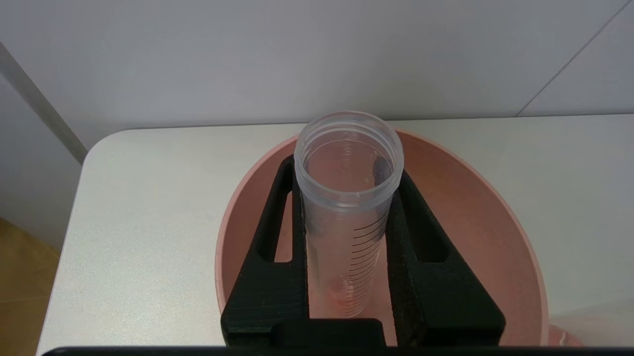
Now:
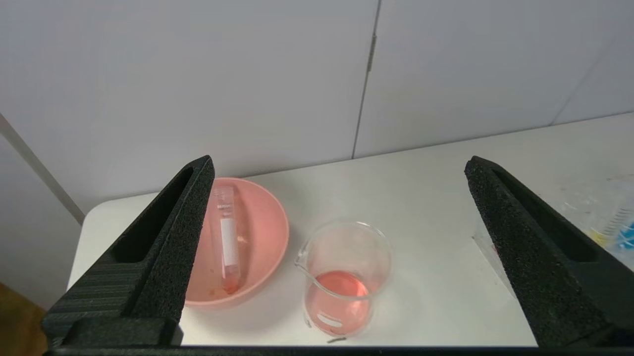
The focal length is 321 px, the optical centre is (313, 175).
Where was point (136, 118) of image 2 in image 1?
out of view
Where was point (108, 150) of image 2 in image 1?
[141, 29]
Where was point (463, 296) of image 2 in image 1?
out of view
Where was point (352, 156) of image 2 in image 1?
[518, 113]
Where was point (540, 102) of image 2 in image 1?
out of view
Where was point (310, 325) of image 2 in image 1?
out of view
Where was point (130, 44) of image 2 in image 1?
out of view
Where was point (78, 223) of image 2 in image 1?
[77, 161]
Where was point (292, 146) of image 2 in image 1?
[455, 79]
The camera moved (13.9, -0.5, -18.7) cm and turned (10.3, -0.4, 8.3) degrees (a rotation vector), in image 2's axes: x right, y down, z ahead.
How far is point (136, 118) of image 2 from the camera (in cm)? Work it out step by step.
In image 1: out of view, so can't triangulate
Depth by eye ≈ 35.7 cm
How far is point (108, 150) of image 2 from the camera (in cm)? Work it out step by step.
In image 1: (141, 29)
Lens distortion: small
Without the rotation = (141, 29) rotated by (-10.3, 0.4, -8.3) degrees = (139, 118)
Parallax in y = 118 − 150 = -32 px
Pixels from centre = 118 − 175 = -57 px
Depth = (focal length × move down − pixels from centre × move ahead) / parallax = (321 × (-0.5) − (-57) × (-18.7)) / (-32) = (-160.5 − 1065.9) / (-32) = -1226.4 / (-32) = 38.3 cm
